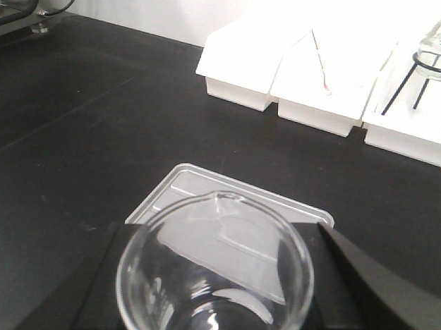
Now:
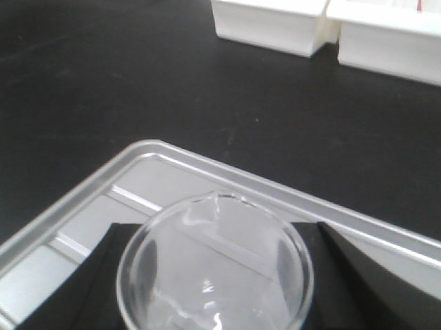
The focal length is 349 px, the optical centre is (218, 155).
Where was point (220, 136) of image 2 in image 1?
[217, 160]
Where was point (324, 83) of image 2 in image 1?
[271, 128]
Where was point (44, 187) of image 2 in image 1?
[136, 187]
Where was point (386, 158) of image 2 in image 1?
[297, 170]
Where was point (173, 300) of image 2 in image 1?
moved
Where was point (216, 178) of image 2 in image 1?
[218, 181]
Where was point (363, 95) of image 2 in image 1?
[290, 135]
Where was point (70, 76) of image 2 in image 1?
[125, 123]
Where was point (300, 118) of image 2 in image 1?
[258, 149]
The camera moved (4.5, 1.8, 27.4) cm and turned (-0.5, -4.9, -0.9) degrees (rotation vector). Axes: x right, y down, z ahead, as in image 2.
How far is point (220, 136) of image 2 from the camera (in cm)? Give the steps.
Match in image 1: (217, 160)
Lens distortion: small
Without the rotation = (217, 160) rotated by (0.5, 4.9, 0.9) degrees = (247, 157)
Disparity in x = 247 − 220 = 27 px
Pixels from centre = 247 − 218 = 29 px
Depth = (focal length × move right − pixels from centre × move ahead) ÷ disparity = (349 × 4.5 − 29 × 27.4) ÷ 27 = (1570.5 − 794.6) ÷ 27 = 775.9 ÷ 27 = 28.7 cm
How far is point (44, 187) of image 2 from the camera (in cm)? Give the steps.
Match in image 1: (136, 187)
Lens distortion: small
Without the rotation = (136, 187) rotated by (0.5, 4.9, 0.9) degrees = (167, 182)
Disparity in x = 167 − 44 = 123 px
Pixels from centre = 167 − 218 = -51 px
Depth = (focal length × move right − pixels from centre × move ahead) ÷ disparity = (349 × 4.5 − (-51) × 27.4) ÷ 123 = (1570.5 − (-1397.4)) ÷ 123 = 2967.9 ÷ 123 = 24.1 cm
